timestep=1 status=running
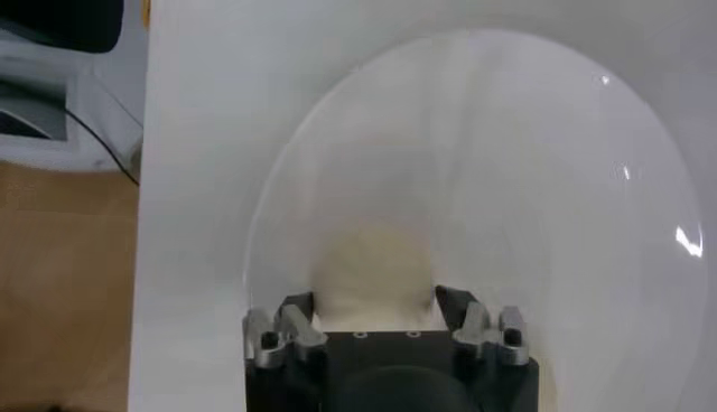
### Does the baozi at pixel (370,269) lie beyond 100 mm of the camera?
yes

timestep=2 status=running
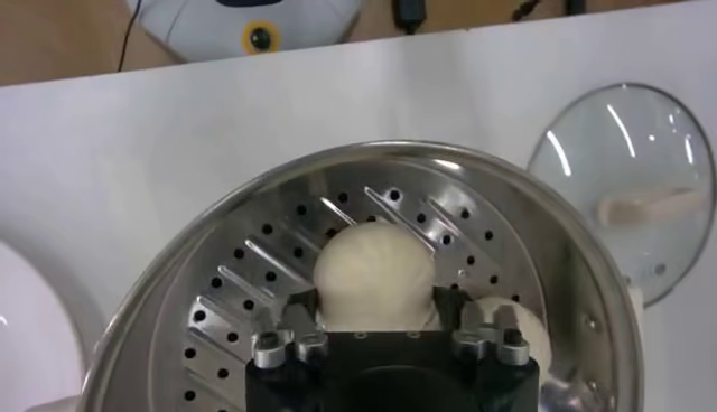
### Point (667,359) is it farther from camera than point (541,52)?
yes

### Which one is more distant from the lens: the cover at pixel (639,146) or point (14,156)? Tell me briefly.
The cover at pixel (639,146), by depth.

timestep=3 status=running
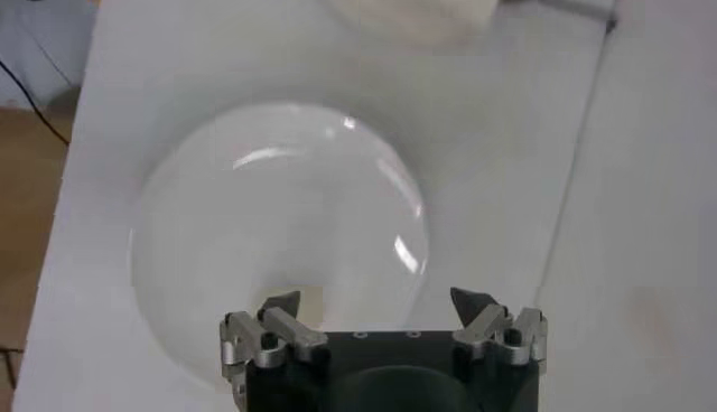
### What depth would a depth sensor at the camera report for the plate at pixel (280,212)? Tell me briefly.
Depth: 397 mm.

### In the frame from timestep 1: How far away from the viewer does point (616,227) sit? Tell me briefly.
Looks like 259 mm.

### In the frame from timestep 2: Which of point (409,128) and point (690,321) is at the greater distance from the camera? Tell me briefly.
Point (690,321), it's more distant.

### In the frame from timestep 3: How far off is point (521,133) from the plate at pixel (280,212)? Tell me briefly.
Close to 330 mm.

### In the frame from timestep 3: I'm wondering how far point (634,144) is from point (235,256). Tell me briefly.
Straight line: 508 mm.

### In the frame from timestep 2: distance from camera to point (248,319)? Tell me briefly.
The depth is 237 mm.

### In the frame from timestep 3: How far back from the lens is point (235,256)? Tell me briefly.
388 mm.

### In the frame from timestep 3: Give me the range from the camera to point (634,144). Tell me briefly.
The depth is 470 mm.

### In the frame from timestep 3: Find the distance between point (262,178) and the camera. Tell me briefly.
Its depth is about 386 mm.

